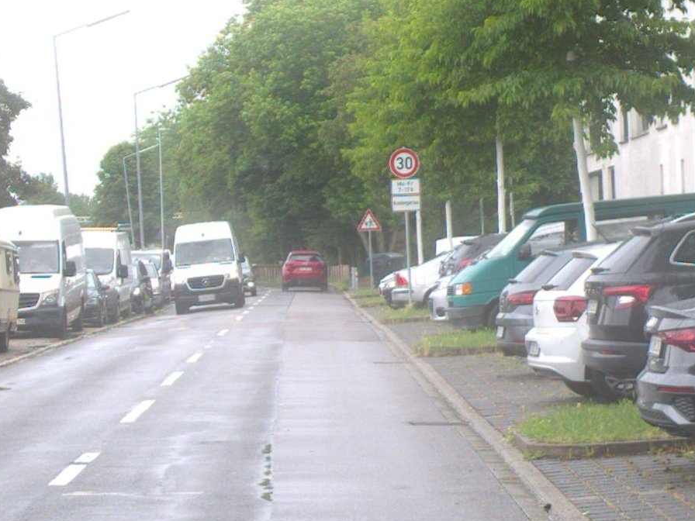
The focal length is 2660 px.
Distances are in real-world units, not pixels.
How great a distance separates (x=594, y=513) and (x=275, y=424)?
902 centimetres

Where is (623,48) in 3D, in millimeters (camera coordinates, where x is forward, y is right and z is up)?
(35747, 3702, 2826)

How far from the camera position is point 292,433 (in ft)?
77.5

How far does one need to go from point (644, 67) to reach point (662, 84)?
40 centimetres

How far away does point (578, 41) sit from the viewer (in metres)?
34.6

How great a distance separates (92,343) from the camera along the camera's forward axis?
5840cm

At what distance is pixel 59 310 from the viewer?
54906 mm

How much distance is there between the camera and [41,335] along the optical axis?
5451 centimetres

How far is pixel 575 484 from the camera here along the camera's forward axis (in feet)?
58.3

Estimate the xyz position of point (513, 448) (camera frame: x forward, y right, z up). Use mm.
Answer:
(21305, 1329, -1500)

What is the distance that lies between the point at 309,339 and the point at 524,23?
19.1m

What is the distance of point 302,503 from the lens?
1710cm

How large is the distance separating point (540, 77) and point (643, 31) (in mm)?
2808

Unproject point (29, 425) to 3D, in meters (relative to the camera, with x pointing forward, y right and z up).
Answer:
(26.56, -3.18, -1.64)

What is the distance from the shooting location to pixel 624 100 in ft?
116

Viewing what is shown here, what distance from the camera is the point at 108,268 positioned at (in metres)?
61.4
